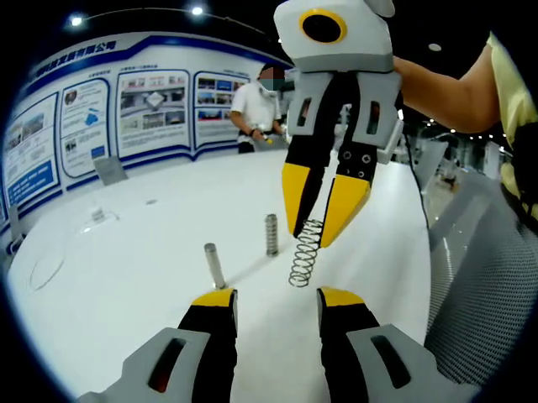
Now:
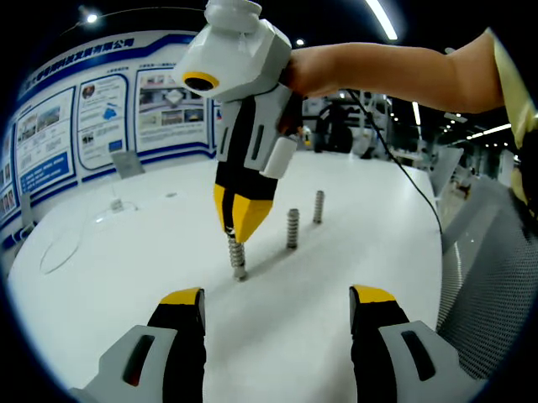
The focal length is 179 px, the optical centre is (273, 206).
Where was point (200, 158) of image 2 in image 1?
[182, 161]
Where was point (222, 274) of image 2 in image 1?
[202, 285]
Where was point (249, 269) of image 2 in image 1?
[228, 279]
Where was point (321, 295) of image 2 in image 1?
[304, 303]
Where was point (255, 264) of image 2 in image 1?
[235, 273]
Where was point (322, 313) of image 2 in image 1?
[305, 322]
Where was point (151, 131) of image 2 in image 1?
[133, 135]
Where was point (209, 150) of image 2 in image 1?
[191, 153]
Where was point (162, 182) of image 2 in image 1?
[143, 188]
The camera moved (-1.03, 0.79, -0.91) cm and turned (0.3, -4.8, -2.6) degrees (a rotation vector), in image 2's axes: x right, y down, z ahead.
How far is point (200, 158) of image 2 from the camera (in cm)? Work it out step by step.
In image 1: (182, 161)
Lens distortion: too large to triangulate
Depth by eye ≈ 209.6 cm
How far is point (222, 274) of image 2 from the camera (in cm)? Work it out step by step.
In image 1: (202, 285)
Lens distortion: too large to triangulate
Depth by eye ≈ 19.5 cm
